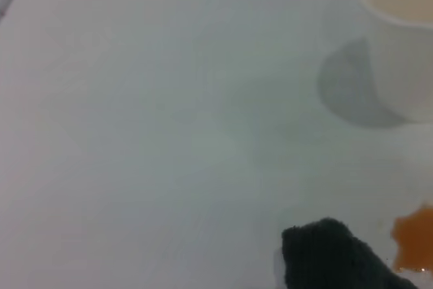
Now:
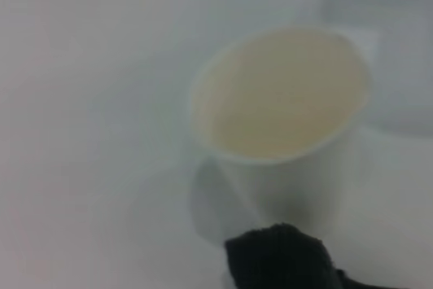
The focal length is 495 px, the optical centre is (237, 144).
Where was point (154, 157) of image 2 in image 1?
[282, 48]
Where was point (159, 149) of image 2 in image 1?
[288, 42]
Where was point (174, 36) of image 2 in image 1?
out of view
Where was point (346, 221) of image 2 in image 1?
out of view
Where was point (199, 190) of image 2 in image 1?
[326, 78]
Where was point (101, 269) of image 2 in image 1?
[237, 132]
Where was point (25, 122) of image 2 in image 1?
[162, 10]
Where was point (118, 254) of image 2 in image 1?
[252, 122]
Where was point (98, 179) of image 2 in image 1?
[231, 62]
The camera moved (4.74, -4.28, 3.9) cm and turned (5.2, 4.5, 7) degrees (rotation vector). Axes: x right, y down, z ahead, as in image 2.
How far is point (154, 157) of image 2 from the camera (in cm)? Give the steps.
In image 1: (282, 48)
Lens distortion: small
Corrected for the turn = (282, 48) rotated by (-5.2, -4.5, -7) degrees = (234, 92)
Shift in x = 234 − 154 = 80 px
Pixels from centre = 234 − 237 = -3 px
Depth = (focal length × move right − pixels from centre × move ahead) / shift = (495 × 4.74 − (-3) × 3.9) / 80 = (2346.3 − (-11.7)) / 80 = 2358 / 80 = 29.5 cm
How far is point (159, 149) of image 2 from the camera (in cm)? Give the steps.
In image 1: (288, 42)
Lens distortion: small
Corrected for the turn = (288, 42) rotated by (-5.2, -4.5, -7) degrees = (239, 85)
Shift in x = 239 − 159 = 80 px
Pixels from centre = 239 − 237 = 2 px
Depth = (focal length × move right − pixels from centre × move ahead) / shift = (495 × 4.74 − 2 × 3.9) / 80 = (2346.3 − 7.8) / 80 = 2338.5 / 80 = 29.2 cm
